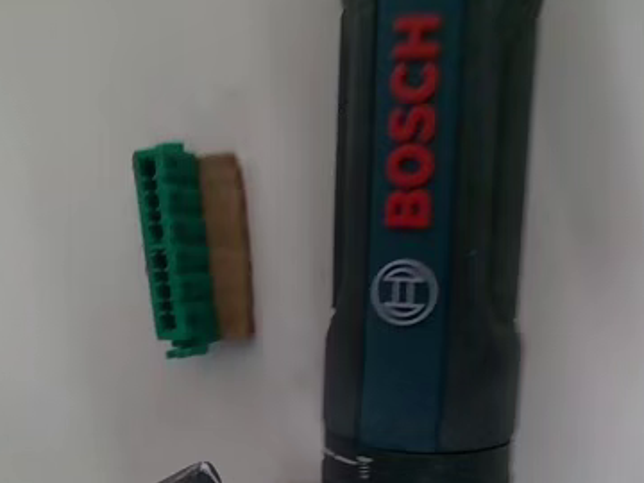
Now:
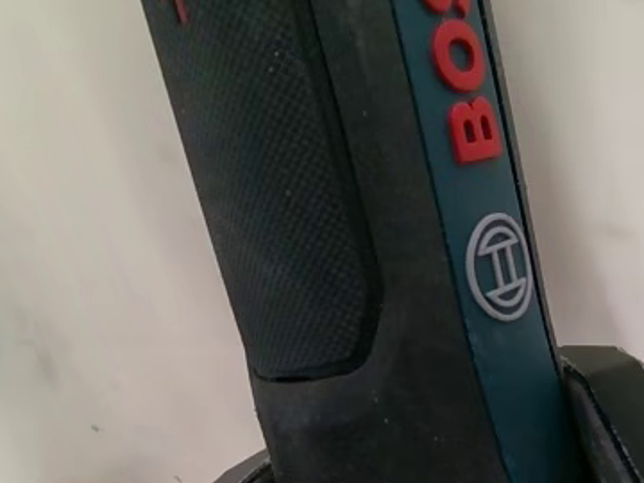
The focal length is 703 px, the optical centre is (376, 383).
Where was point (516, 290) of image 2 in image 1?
moved
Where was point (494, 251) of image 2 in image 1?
moved
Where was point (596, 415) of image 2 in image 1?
on the gripper
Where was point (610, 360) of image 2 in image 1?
on the gripper
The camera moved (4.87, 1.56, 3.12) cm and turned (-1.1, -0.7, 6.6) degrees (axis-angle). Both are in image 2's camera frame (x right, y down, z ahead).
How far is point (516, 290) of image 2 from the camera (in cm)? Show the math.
In image 1: it moved, so can't triangulate
Depth by eye ≈ 7.2 cm
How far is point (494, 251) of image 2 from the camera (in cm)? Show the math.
In image 1: it moved, so can't triangulate
Depth by eye ≈ 7.0 cm
